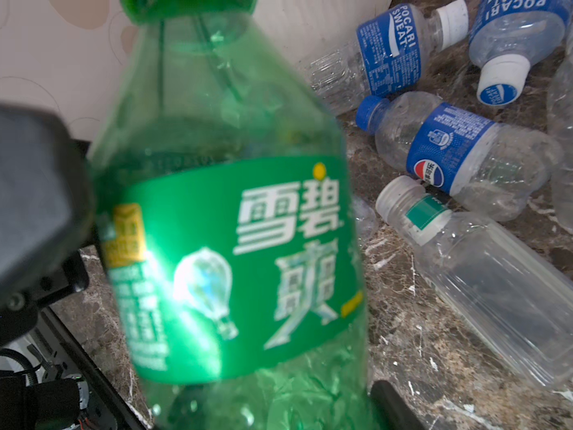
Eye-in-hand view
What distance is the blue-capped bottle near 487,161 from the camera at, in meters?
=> Around 0.191 meters
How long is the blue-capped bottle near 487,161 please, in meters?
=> Around 0.154 meters
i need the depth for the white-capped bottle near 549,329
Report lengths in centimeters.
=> Around 15.5 centimeters
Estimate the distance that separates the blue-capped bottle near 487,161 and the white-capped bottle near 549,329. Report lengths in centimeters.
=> Around 10.6 centimeters
